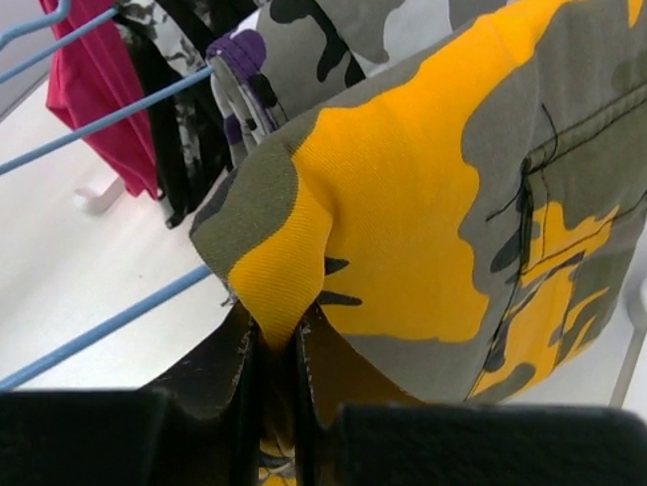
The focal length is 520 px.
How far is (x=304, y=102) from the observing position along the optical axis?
0.266m

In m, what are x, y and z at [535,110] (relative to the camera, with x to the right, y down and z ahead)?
(0.068, -0.043, 0.169)

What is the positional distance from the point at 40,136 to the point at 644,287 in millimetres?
673

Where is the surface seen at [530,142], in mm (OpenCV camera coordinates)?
(68, -33, 175)

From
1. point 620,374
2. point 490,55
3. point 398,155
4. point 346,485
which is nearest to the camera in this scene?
point 346,485

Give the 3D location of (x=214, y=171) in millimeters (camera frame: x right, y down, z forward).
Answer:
(-95, -62, 445)

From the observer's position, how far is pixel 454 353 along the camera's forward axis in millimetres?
202

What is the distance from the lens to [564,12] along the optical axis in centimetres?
17.3

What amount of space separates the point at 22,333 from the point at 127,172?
0.638ft

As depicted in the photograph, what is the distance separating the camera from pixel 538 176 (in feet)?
0.619

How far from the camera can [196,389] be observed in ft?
0.249

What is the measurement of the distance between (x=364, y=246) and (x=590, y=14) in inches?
4.73

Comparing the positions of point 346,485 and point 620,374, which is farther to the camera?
point 620,374

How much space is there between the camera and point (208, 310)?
1.547 ft

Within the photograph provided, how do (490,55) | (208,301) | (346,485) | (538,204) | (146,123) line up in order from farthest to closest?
(208,301)
(146,123)
(538,204)
(490,55)
(346,485)

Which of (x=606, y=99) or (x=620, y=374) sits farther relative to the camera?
(x=620, y=374)

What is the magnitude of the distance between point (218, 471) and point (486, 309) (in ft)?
0.553

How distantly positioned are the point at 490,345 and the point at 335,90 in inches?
5.78

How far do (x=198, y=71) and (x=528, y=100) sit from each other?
20.5 centimetres

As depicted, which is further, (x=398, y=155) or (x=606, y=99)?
(x=606, y=99)

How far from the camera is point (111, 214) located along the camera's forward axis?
555 millimetres

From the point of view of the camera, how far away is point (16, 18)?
2.389 feet

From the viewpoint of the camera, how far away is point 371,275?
144 millimetres
